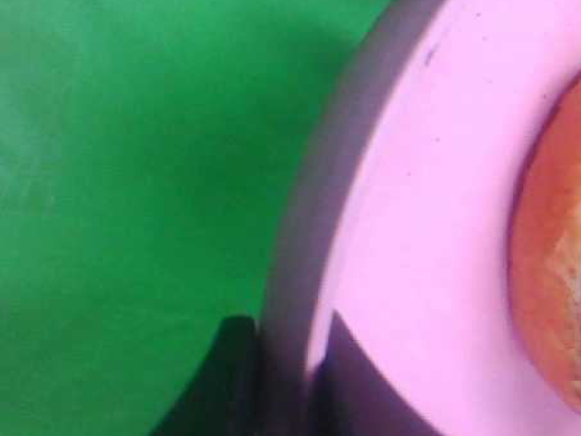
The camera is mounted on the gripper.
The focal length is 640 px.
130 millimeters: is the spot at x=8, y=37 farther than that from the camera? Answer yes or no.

Yes.

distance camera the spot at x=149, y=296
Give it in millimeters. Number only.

242

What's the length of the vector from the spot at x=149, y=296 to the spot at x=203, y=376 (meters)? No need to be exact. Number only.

0.16

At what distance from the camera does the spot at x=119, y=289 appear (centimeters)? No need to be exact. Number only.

23

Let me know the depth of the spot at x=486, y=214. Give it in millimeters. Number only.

157

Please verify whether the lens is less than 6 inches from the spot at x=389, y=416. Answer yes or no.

Yes.

